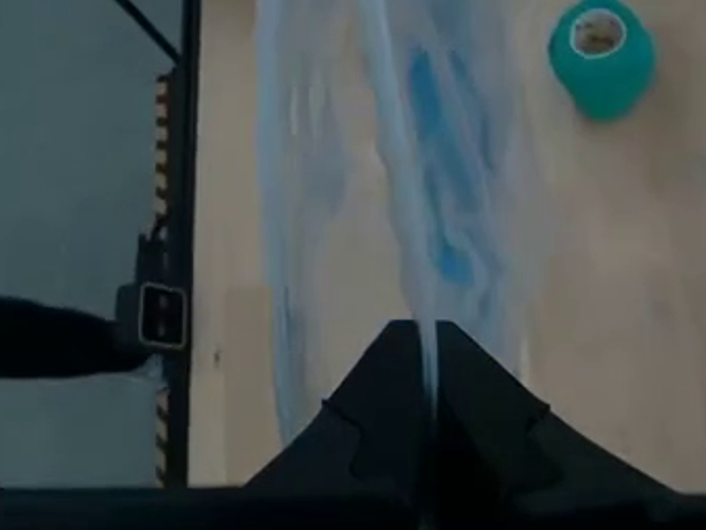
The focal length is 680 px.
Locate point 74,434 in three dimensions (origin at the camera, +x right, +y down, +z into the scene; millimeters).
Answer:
(-638, 386, 1556)

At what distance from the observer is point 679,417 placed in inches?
14.16

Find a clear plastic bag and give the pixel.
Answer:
[372,123]

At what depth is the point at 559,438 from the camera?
6.7cm

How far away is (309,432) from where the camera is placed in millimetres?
69

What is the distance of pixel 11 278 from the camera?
1.797 meters

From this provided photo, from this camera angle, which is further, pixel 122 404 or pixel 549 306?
pixel 122 404

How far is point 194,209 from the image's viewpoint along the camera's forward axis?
0.546 m

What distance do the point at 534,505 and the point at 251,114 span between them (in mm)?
516

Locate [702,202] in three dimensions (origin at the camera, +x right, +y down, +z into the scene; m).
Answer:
(0.195, -0.035, 0.377)

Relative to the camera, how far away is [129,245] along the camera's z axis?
1.639 meters

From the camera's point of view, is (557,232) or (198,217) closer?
(557,232)

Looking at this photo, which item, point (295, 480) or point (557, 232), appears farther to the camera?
point (557, 232)

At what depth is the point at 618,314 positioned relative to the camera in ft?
1.261

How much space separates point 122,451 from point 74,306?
1.321ft

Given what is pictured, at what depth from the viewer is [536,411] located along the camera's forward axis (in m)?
0.073

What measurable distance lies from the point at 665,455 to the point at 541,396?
69 millimetres

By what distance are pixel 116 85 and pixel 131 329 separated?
4.962 feet
